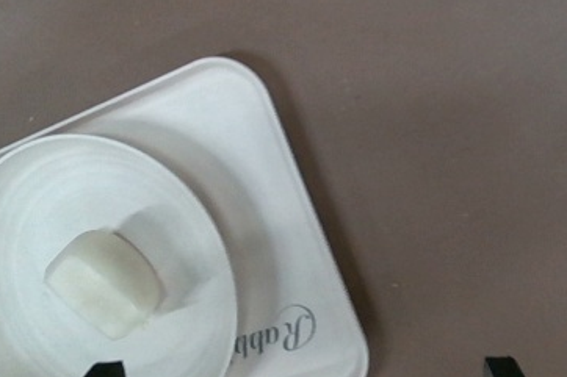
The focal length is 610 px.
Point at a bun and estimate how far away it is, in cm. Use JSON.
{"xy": [105, 282], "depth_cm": 34.6}
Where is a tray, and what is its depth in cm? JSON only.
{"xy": [296, 240], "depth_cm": 36.1}
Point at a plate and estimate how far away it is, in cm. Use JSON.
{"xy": [5, 218], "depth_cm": 39.3}
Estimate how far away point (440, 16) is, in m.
0.325
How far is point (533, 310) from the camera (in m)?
0.337
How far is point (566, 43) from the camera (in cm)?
31.2
